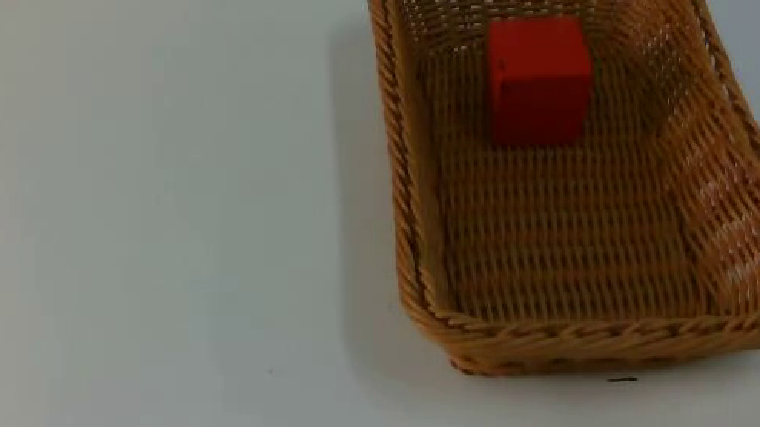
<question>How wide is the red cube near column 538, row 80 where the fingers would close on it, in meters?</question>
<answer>About 0.054 meters across.</answer>
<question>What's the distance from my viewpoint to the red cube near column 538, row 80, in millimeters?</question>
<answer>The depth is 505 millimeters.</answer>
